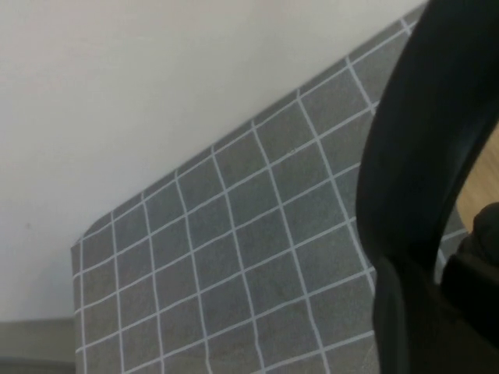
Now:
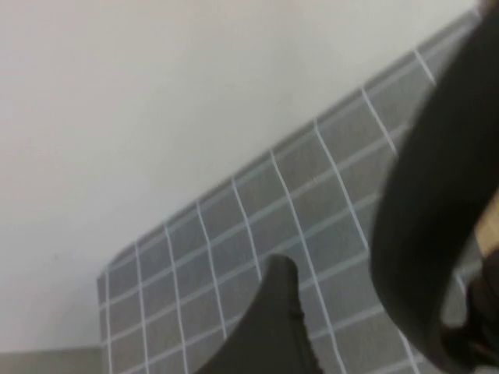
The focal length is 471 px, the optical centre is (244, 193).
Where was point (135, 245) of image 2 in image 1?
[110, 214]
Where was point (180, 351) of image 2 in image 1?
[154, 317]
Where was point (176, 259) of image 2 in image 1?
[152, 228]
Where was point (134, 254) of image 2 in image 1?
[109, 222]
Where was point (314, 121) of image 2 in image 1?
[297, 91]
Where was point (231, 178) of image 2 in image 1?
[211, 148]
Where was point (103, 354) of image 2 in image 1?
[76, 323]
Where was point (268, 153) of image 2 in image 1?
[249, 123]
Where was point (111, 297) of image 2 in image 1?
[86, 266]
